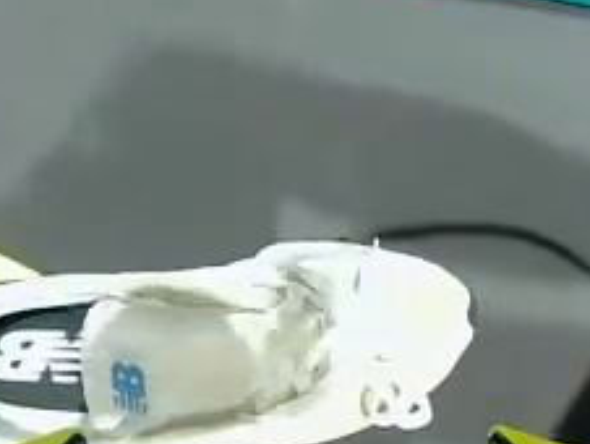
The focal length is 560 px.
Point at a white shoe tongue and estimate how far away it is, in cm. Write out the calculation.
Pixel: (163, 364)
Edge pixels: (177, 304), (177, 419)
Size in the image = 419 - 304 = 115 px
Actual size ≈ 4.9 cm
Depth = focal length × actual size / size in the image = 560 × 4.9 / 115 = 23.9 cm
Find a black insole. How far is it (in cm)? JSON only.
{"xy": [19, 359], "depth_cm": 24.1}
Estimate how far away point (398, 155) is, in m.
0.349
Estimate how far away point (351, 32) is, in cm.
35.3
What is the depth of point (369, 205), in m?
0.339
